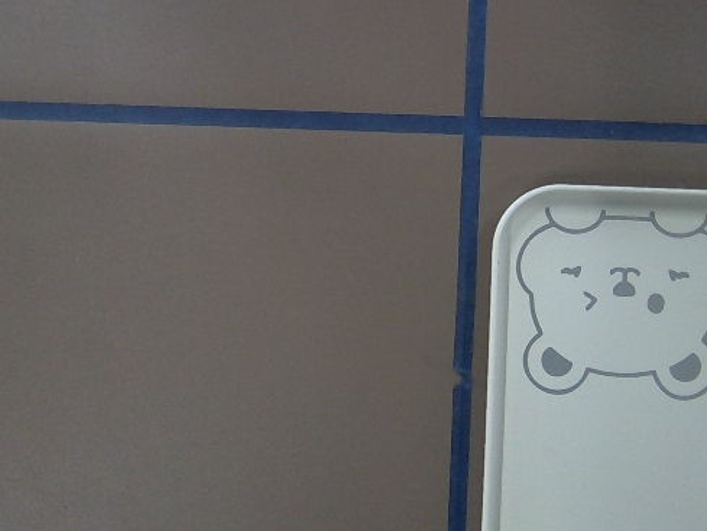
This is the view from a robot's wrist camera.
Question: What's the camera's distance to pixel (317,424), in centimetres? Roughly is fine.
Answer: 37 centimetres

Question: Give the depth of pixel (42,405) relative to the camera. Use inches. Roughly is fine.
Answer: 15 inches

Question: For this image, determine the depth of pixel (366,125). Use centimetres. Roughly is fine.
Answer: 36 centimetres

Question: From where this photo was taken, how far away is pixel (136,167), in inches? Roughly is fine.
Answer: 15 inches

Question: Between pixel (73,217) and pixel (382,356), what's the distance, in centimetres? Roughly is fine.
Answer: 19 centimetres

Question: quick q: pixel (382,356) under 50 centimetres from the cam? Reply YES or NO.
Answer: YES

